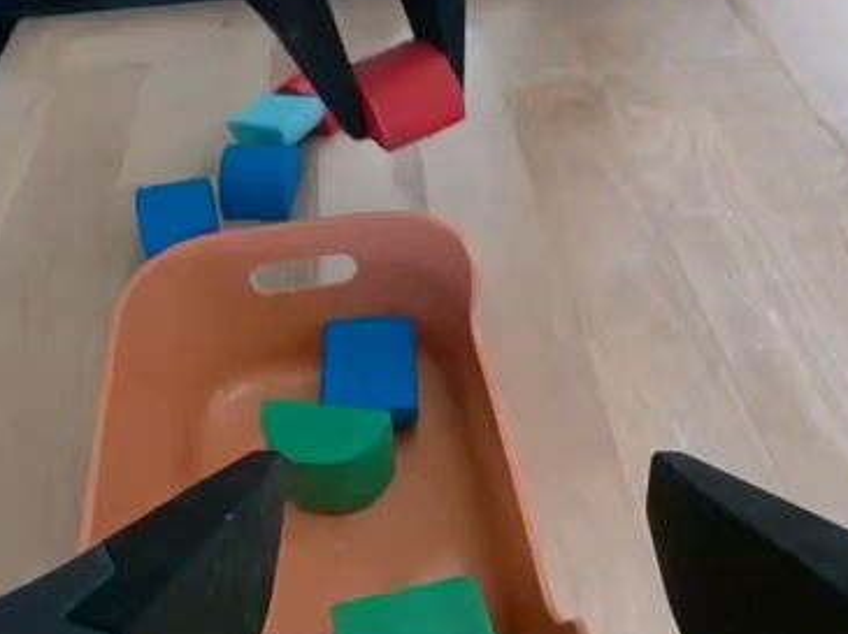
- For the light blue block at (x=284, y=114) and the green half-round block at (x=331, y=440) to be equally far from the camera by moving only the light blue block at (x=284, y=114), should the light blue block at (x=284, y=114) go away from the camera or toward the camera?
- Toward the camera.
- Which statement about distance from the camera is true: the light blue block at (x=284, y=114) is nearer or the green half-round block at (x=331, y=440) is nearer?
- The green half-round block is nearer.
